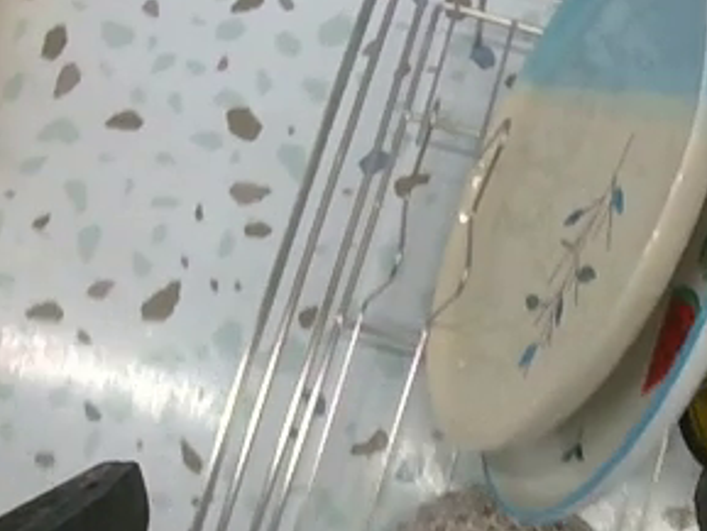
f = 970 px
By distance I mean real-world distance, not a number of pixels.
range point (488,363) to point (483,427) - 31 millimeters
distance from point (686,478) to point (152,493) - 257 millimeters
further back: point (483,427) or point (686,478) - point (686,478)
